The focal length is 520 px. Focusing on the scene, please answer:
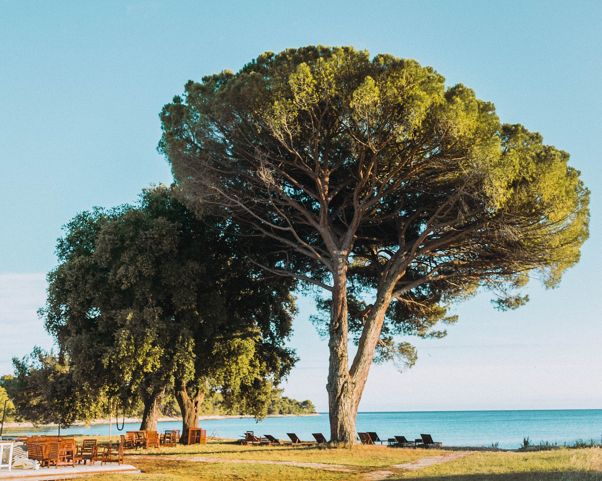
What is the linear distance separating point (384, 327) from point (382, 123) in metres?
10.8

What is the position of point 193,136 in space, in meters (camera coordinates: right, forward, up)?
(-3.63, 17.47, 3.50)

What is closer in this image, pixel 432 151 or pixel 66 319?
pixel 432 151

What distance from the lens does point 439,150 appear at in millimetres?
15742

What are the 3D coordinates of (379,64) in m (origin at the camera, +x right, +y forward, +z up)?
(2.33, 15.40, 5.23)

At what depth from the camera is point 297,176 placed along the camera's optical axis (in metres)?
18.1

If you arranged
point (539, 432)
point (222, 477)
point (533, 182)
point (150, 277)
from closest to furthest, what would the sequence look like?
point (222, 477) → point (533, 182) → point (150, 277) → point (539, 432)

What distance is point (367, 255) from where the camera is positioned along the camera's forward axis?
68.6ft

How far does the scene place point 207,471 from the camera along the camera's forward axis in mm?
11953

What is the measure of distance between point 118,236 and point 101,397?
20.8 feet

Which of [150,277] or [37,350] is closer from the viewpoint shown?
[150,277]

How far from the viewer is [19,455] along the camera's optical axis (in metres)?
13.3

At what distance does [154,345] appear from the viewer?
17.8m

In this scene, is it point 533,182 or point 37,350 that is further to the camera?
point 37,350

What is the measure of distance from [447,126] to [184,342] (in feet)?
37.2

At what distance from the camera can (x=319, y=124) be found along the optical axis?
52.3ft

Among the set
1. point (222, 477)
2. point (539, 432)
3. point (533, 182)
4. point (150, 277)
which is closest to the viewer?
point (222, 477)

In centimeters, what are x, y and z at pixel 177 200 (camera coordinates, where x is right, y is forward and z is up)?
(-500, 2095, 160)

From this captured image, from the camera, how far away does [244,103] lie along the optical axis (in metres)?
16.0

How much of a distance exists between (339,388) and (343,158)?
7403 mm

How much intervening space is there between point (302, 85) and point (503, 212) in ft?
23.8

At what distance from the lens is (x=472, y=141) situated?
15.5 metres

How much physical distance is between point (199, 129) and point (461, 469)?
40.1 feet
